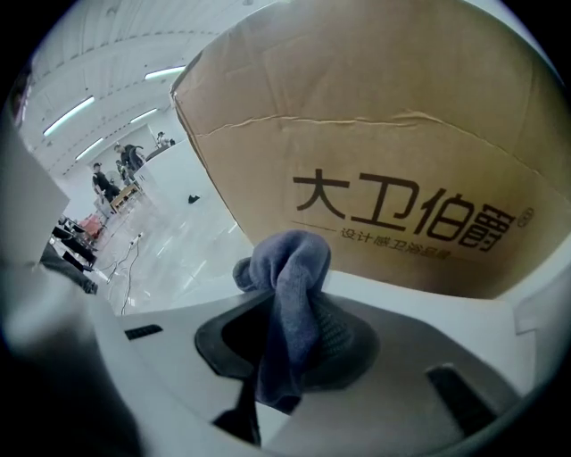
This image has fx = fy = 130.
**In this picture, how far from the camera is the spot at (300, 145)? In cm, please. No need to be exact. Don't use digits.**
Fifteen centimetres

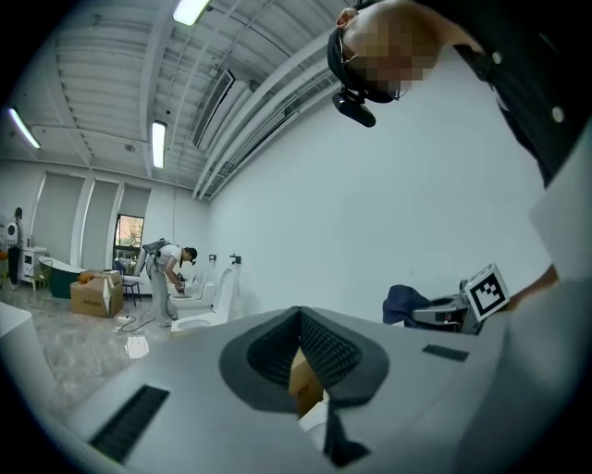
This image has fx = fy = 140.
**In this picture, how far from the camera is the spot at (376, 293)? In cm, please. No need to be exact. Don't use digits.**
Sixty-two centimetres

